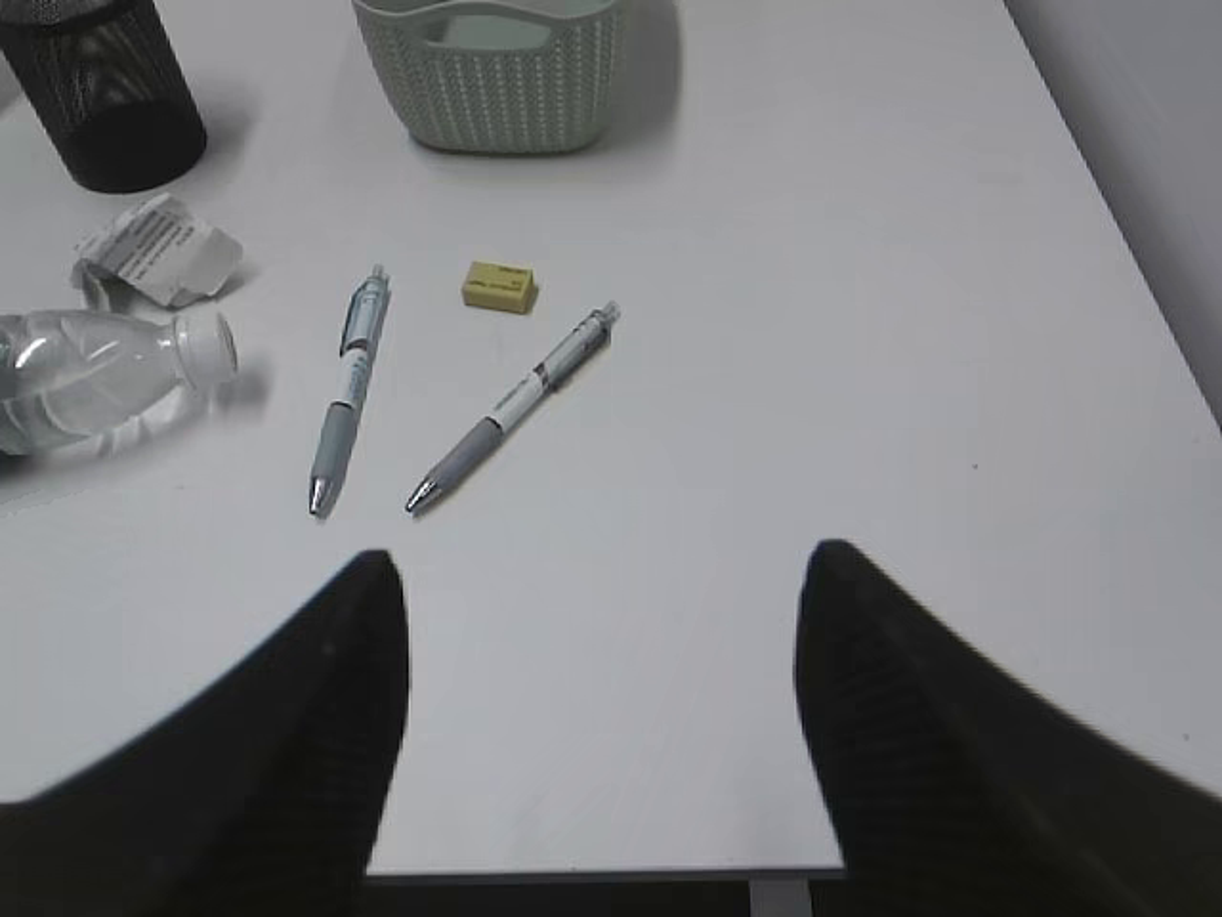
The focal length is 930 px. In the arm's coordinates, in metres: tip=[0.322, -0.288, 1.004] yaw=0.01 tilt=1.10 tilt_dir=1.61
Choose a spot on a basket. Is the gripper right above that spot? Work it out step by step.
Basket: pixel (482, 75)
Spot straight below the gripper: below the image
Offset right in the image: about -0.064 m
Offset up in the image: about 0.391 m
Image right, in the arm's axes = (cos(yaw), sin(yaw)) = (cos(0.01), sin(0.01)) = (1.000, 0.010)
Image up, in the arm's axes = (-sin(yaw), cos(yaw)) = (-0.010, 1.000)
Move = offset right * image right + offset up * image up = -0.064 * (1.000, 0.010) + 0.391 * (-0.010, 1.000) = (-0.068, 0.390) m
New position = tip + move = (0.322, -0.288) + (-0.068, 0.390) = (0.254, 0.102) m
Distance to move = sqrt((-0.068)^2 + 0.390^2) = 0.396 m
Lined up (within 0.02 m)? 0.396 >= 0.02, so no
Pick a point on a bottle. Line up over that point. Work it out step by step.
Bottle: pixel (79, 371)
Spot straight below the gripper: below the image
Offset right in the image: about -0.220 m
Offset up in the image: about 0.207 m
Image right, in the arm's axes = (cos(yaw), sin(yaw)) = (cos(0.01), sin(0.01)) = (1.000, 0.010)
Image up, in the arm's axes = (-sin(yaw), cos(yaw)) = (-0.010, 1.000)
Move = offset right * image right + offset up * image up = -0.220 * (1.000, 0.010) + 0.207 * (-0.010, 1.000) = (-0.222, 0.205) m
New position = tip + move = (0.322, -0.288) + (-0.222, 0.205) = (0.100, -0.083) m
Distance to move = sqrt((-0.222)^2 + 0.205^2) = 0.302 m
Lined up before the move (within 0.02 m)? 0.302 >= 0.02, so no
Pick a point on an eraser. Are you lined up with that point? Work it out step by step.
Eraser: pixel (503, 287)
Spot straight below the gripper: below the image
Offset right in the image: about -0.054 m
Offset up in the image: about 0.285 m
Image right, in the arm's axes = (cos(yaw), sin(yaw)) = (cos(0.01), sin(0.01)) = (1.000, 0.010)
Image up, in the arm's axes = (-sin(yaw), cos(yaw)) = (-0.010, 1.000)
Move = offset right * image right + offset up * image up = -0.054 * (1.000, 0.010) + 0.285 * (-0.010, 1.000) = (-0.057, 0.284) m
New position = tip + move = (0.322, -0.288) + (-0.057, 0.284) = (0.265, -0.004) m
Distance to move = sqrt((-0.057)^2 + 0.284^2) = 0.290 m
Lined up (within 0.02 m)? 0.290 >= 0.02, so no
